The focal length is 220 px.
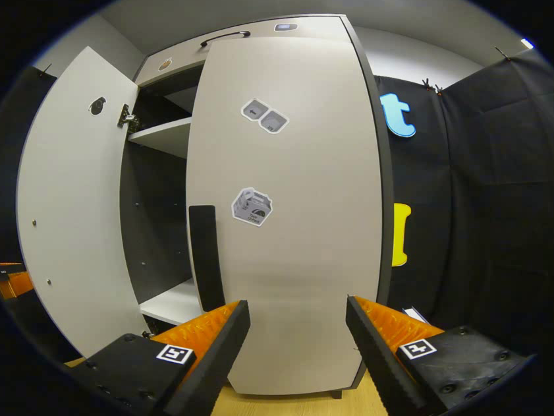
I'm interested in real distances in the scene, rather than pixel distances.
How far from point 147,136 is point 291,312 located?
475 millimetres

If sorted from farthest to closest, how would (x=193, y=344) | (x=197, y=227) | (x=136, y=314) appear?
(x=136, y=314) > (x=197, y=227) > (x=193, y=344)

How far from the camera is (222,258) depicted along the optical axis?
10.29 inches

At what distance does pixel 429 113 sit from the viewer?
78.0cm

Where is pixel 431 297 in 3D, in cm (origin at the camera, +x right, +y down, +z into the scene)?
(80.5, 54.3, 79.9)

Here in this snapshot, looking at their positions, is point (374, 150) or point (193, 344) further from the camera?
point (374, 150)

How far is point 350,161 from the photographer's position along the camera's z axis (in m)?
0.245

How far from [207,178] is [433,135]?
1060 millimetres

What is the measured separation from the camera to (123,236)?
0.368 m

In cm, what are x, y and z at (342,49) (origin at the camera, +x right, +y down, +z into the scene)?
(10.3, -30.4, 24.7)

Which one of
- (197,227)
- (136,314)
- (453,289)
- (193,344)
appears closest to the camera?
(193,344)

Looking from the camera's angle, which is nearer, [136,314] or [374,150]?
[374,150]

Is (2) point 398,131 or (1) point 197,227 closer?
(1) point 197,227

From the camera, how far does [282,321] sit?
0.257 metres

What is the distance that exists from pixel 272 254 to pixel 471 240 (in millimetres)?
962

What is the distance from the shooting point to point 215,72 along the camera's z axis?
0.268 m

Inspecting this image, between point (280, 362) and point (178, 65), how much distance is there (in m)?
0.680

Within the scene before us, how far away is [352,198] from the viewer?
0.804 ft

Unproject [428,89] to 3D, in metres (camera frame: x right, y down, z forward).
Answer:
(0.848, -0.771, 0.791)

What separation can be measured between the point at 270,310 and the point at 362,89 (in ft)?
1.241

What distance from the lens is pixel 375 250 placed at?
0.794 feet

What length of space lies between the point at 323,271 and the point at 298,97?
0.265 meters

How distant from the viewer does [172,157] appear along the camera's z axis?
0.555m
